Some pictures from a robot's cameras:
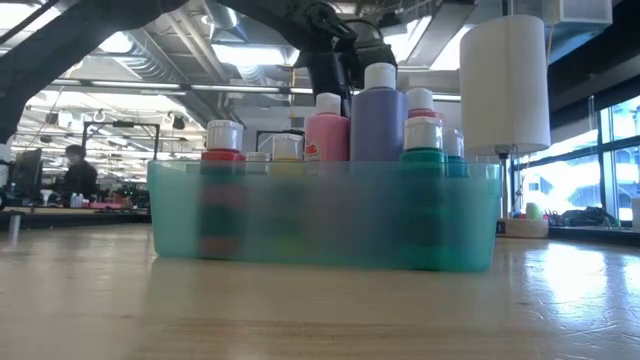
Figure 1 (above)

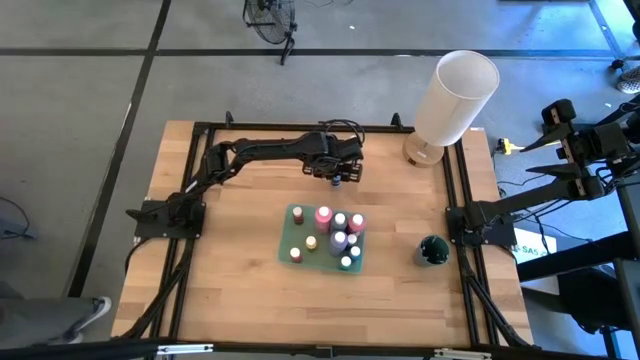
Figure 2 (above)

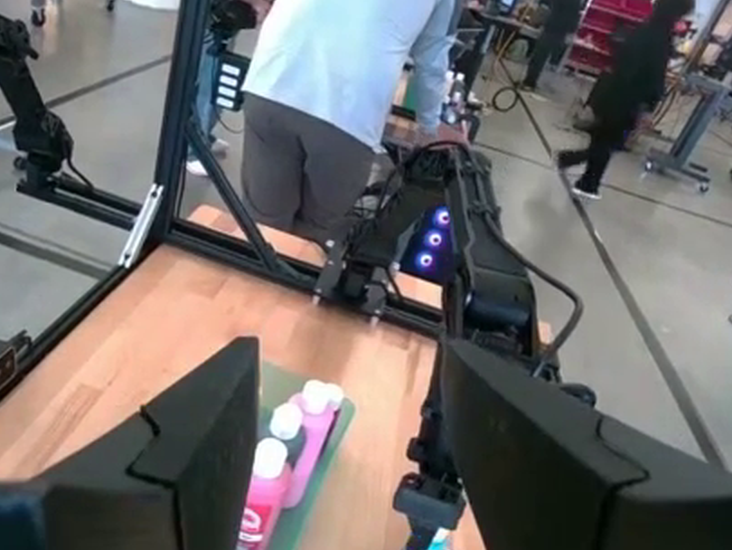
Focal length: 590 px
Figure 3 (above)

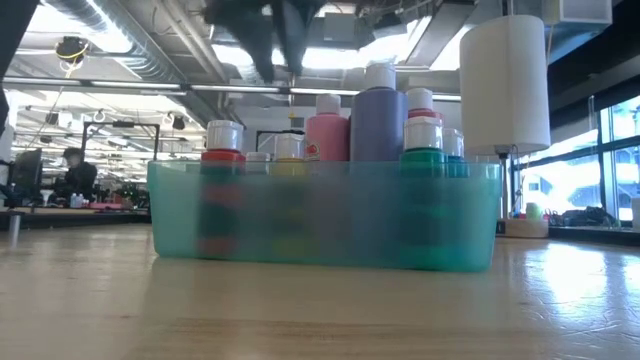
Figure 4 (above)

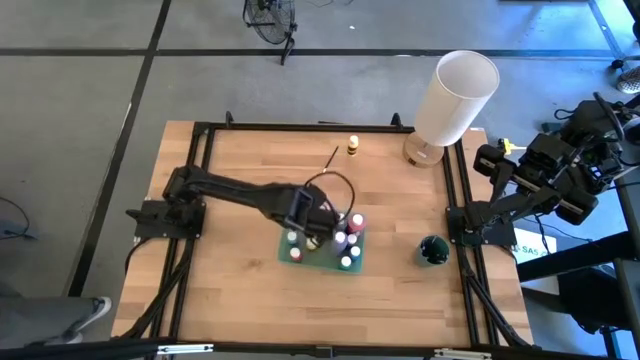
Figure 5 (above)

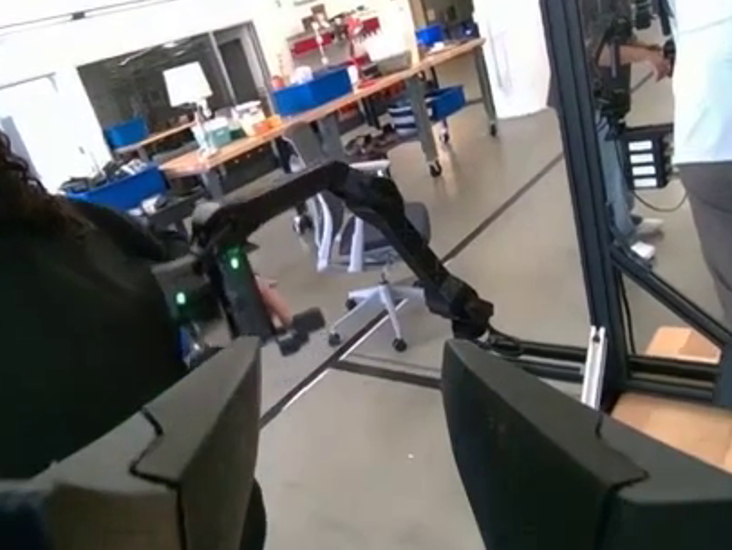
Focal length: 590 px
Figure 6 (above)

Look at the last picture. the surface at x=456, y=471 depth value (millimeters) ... 2012
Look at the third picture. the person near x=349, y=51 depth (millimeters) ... 1567
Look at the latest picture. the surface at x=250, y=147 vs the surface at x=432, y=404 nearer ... surface at x=432, y=404
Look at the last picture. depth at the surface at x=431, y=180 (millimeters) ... 5135
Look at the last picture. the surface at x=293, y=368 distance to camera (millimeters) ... 2909
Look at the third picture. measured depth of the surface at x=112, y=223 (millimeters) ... 1025
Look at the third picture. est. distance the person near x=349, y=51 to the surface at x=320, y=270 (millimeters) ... 772
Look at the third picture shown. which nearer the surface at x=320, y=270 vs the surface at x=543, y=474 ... surface at x=543, y=474
